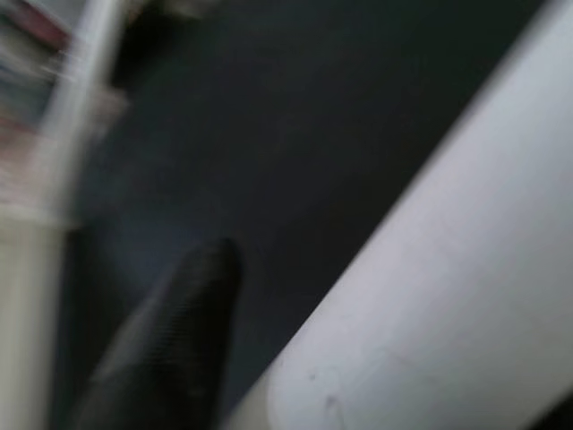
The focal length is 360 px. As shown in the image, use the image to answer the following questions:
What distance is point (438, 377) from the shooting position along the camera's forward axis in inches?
2.85

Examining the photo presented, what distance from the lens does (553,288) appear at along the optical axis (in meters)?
0.07

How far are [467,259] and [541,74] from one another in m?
0.04

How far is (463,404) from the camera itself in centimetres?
7.2

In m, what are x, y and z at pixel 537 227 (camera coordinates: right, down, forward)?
(0.047, 0.004, 0.068)

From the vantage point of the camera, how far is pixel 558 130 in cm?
6.8

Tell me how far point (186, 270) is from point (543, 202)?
71 millimetres

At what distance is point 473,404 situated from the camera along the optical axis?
0.07m

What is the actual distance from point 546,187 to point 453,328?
0.03 m

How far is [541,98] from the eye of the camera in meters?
0.07

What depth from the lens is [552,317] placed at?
66mm

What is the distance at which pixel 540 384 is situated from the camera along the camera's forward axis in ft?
0.22

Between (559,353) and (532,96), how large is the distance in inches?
1.93

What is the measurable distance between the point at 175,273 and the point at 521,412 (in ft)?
0.24

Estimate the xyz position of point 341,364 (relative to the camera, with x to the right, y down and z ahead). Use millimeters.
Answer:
(11, 31, 73)

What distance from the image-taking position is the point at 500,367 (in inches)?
2.73

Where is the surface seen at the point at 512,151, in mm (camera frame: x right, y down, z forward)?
(45, -12, 73)
